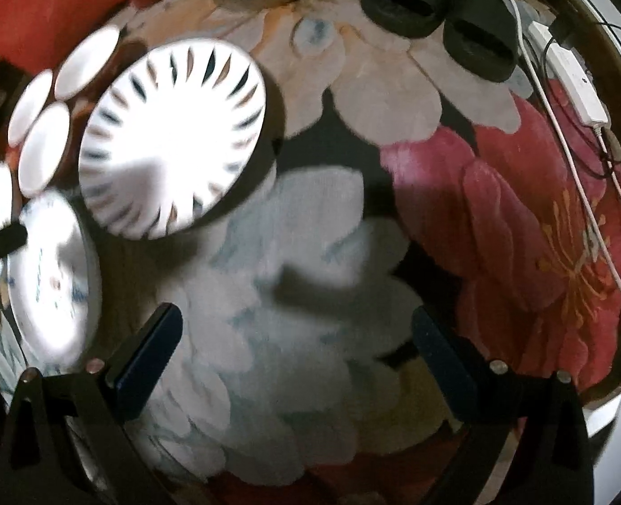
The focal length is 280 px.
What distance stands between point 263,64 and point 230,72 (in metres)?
0.038

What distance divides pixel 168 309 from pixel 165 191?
15.7 centimetres

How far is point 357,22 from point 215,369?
1.245ft

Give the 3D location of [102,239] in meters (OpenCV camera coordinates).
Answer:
(-0.206, -0.009, 0.218)

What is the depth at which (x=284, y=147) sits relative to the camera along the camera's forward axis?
8.55 inches

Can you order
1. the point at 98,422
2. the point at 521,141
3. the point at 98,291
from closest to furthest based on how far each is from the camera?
the point at 98,422 → the point at 98,291 → the point at 521,141

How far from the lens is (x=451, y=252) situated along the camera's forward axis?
21.0cm

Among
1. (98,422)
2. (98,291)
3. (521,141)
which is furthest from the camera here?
(521,141)

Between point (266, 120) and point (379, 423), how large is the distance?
0.915 ft

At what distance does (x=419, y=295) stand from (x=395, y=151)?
12.1 centimetres

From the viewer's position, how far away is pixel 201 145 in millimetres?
217

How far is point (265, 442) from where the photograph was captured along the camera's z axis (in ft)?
0.660

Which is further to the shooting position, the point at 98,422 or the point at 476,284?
the point at 476,284

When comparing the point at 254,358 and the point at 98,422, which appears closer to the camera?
the point at 98,422

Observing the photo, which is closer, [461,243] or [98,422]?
[98,422]

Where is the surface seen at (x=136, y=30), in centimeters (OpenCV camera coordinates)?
(-24.2, -31.0, 23.3)

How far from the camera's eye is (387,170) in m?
0.215

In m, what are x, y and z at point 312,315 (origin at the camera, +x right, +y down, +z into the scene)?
(0.002, 0.049, 0.210)

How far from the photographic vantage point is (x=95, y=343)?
8.32 inches

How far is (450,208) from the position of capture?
0.212m

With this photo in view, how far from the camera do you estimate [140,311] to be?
0.213 meters

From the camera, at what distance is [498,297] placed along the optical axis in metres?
0.207

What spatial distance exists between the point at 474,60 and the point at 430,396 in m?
0.330
